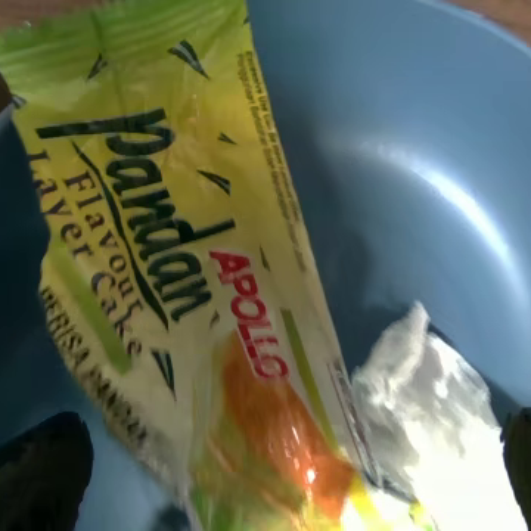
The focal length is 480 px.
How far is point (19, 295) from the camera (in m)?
0.10
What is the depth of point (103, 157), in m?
0.08
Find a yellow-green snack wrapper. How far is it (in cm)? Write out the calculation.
Location: (191, 326)
Endpoints: (49, 330), (308, 245)
Span in pixels = √((308 − 49)² + (330 − 245)²) = 273 px
True span ≈ 4.7 cm
Distance = focal length × true span / span in pixels = 480 × 4.7 / 273 = 8.3 cm
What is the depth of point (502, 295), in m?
0.16
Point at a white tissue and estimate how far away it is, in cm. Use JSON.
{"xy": [419, 390], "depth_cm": 13.8}
